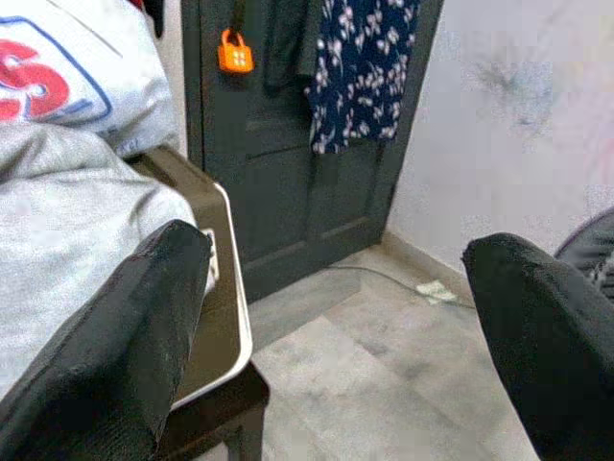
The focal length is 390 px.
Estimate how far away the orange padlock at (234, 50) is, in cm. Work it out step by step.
Actual size ≈ 6.4 cm
Edges: (218, 50), (250, 50)
Size in the image = 250 − 218 = 32 px
Distance = focal length × actual size / size in the image = 390 × 6.4 / 32 = 78.0 cm
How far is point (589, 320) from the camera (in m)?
0.063
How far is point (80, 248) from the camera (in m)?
0.262
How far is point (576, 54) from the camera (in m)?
0.911
